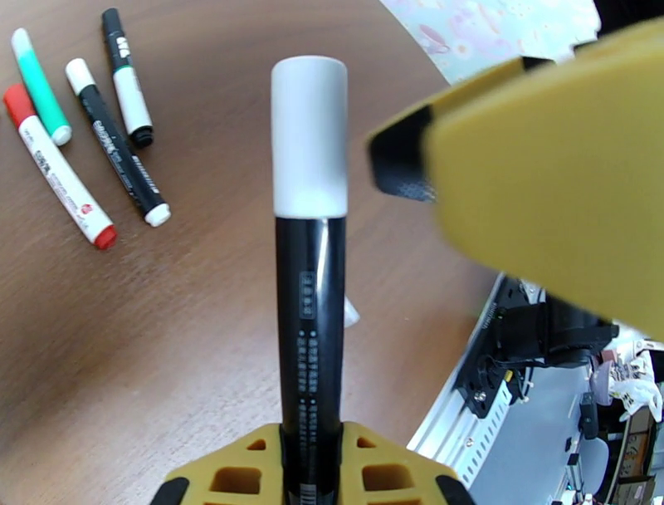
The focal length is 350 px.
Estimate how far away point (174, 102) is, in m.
0.217
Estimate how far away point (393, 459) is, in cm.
7.0
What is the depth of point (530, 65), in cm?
7.6
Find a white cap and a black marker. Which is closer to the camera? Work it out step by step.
White cap: at (310, 85), depth: about 5.8 cm
Black marker: at (125, 162), depth: about 17.9 cm
Comparison: 5.8 < 17.9
Closer to the camera: white cap
